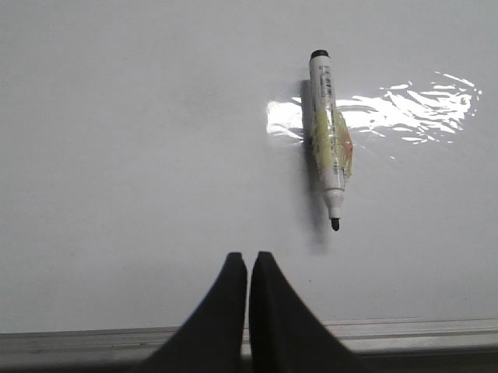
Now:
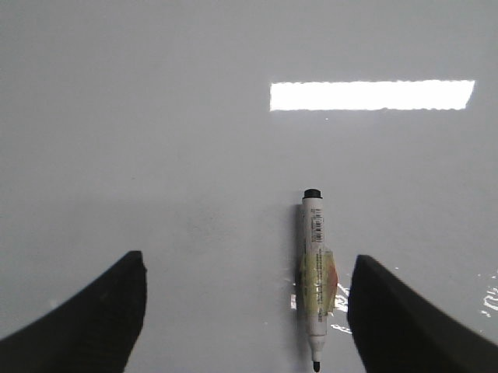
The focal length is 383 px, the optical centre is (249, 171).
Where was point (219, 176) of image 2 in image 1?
[218, 55]
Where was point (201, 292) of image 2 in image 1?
[202, 166]
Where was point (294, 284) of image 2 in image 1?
[305, 155]
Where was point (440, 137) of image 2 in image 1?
[449, 11]
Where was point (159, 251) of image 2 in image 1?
[155, 127]
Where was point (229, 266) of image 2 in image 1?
[233, 140]
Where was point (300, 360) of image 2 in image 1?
[315, 231]
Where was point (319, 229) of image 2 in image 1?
[329, 85]
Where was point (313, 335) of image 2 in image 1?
[329, 189]
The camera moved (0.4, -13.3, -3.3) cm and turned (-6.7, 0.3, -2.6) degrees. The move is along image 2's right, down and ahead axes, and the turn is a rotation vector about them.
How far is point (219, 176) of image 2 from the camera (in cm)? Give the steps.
Same point in image 1: (218, 55)
Lens distortion: small
Corrected for the turn = (218, 55) rotated by (6.7, -0.3, 2.6) degrees = (221, 3)
Parallax in y = 3 - 176 = -173 px
Pixels from centre = 3 - 171 = -168 px
Depth = (focal length * move down - pixels from centre * move ahead) / parallax = (383 * (-13.3) - (-168) * (-3.3)) / (-173) = (-5093.9 - 554.4) / (-173) = -5648.3 / (-173) = 32.6 cm
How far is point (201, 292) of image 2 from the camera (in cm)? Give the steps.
Same point in image 1: (202, 166)
Lens distortion: small
Corrected for the turn = (202, 166) rotated by (6.7, -0.3, 2.6) degrees = (201, 119)
Parallax in y = 119 - 292 = -173 px
Pixels from centre = 119 - 171 = -52 px
Depth = (focal length * move down - pixels from centre * move ahead) / parallax = (383 * (-13.3) - (-52) * (-3.3)) / (-173) = (-5093.9 - 171.6) / (-173) = -5265.5 / (-173) = 30.4 cm
